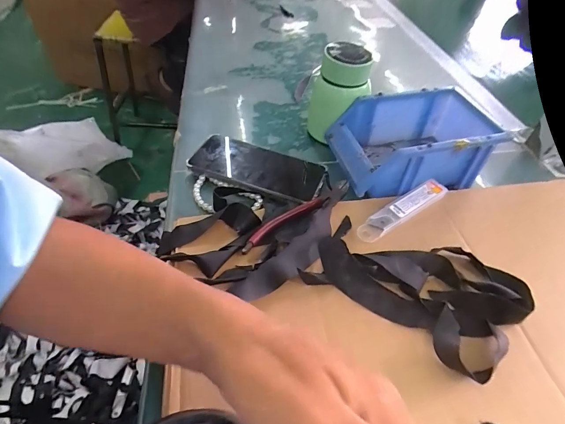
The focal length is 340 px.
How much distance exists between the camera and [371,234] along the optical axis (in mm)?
353

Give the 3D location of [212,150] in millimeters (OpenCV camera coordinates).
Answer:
(-90, -79, 433)

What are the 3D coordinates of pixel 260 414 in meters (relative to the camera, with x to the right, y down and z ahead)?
(-0.008, 0.075, 0.126)

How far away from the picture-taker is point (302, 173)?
0.43m

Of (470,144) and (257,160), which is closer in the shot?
(470,144)

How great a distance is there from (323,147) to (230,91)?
0.752 ft

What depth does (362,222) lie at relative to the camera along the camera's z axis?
14.35 inches

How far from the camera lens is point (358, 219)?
369mm

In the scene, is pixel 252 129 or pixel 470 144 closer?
pixel 470 144

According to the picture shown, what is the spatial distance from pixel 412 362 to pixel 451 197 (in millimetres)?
205

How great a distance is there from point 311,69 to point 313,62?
0.02m

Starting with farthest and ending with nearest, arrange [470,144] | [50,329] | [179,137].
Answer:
[179,137]
[470,144]
[50,329]

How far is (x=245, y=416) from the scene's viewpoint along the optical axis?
129mm

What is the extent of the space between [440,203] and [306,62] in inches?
17.72

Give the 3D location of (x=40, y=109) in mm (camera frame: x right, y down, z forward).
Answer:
(-1590, -673, 2212)

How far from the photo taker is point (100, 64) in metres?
1.72

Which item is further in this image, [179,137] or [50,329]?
[179,137]

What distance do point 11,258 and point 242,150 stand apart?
298 mm

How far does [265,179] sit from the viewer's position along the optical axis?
0.41 m

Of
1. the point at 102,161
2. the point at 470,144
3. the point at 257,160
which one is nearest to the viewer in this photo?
the point at 470,144

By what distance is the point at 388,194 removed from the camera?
399 millimetres

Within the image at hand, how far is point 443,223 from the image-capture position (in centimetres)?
37.4

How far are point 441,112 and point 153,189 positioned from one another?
1465 millimetres
